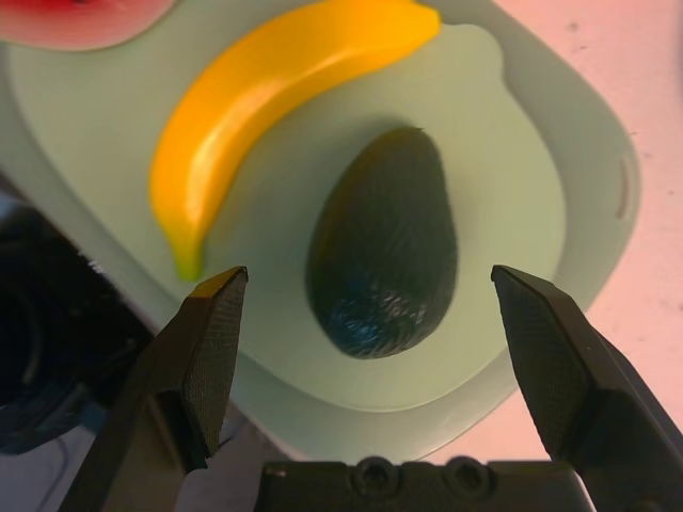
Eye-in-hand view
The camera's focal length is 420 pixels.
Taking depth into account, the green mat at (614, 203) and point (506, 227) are 49 mm apart.
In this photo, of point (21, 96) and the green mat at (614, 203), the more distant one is point (21, 96).
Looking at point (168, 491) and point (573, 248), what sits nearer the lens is point (168, 491).
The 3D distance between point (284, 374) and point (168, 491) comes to 126 mm.
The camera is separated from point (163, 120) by 217 mm.
